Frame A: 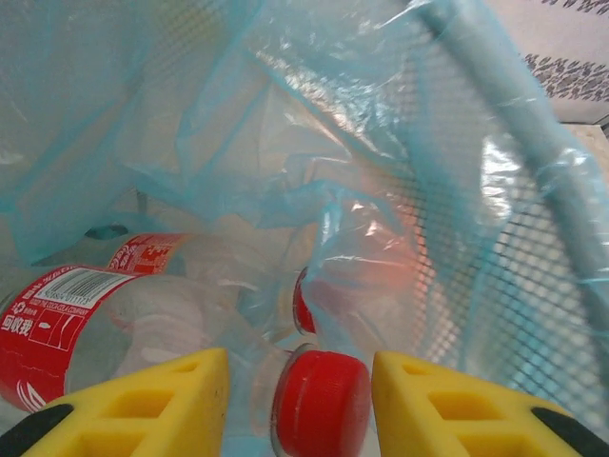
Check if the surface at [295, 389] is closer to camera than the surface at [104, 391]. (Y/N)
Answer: N
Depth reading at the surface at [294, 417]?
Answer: Roughly 9.1 centimetres
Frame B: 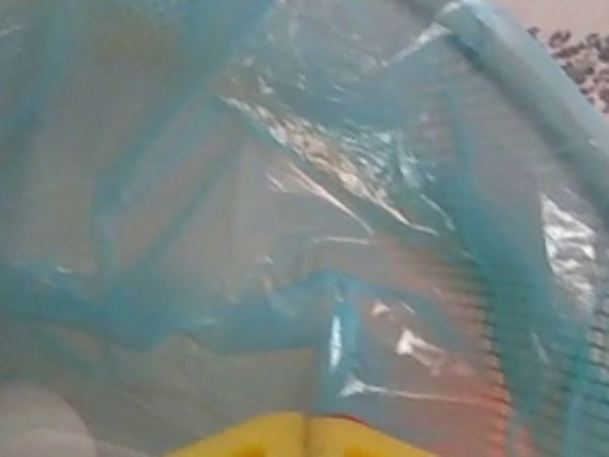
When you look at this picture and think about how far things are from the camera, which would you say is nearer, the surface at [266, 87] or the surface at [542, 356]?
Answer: The surface at [542, 356]
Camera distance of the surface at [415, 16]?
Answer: Roughly 18.7 centimetres
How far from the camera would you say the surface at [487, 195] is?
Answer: Roughly 18.0 centimetres
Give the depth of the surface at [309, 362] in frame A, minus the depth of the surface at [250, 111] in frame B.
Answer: -11.0 centimetres
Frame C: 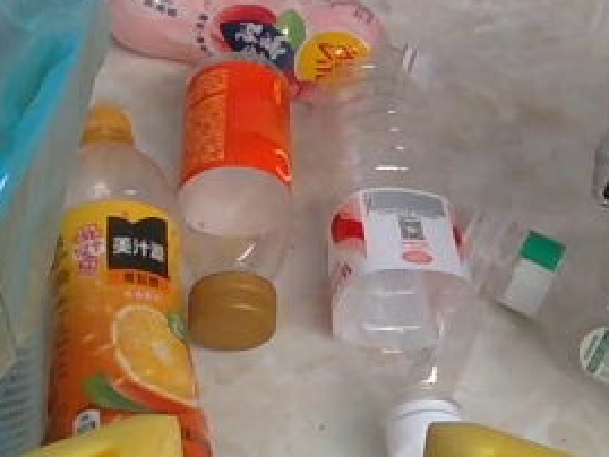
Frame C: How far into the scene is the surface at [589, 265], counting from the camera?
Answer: Roughly 49.8 centimetres
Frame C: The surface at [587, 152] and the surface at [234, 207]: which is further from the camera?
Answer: The surface at [587, 152]
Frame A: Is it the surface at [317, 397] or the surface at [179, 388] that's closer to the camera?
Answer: The surface at [179, 388]
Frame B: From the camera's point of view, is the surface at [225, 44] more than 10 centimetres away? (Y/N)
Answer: Y
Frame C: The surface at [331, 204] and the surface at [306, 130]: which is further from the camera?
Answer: The surface at [306, 130]
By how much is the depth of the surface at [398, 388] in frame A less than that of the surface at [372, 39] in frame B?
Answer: 11.8 centimetres
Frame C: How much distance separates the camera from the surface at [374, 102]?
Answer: Roughly 50.6 centimetres
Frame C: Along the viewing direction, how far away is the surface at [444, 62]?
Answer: Roughly 60.2 centimetres
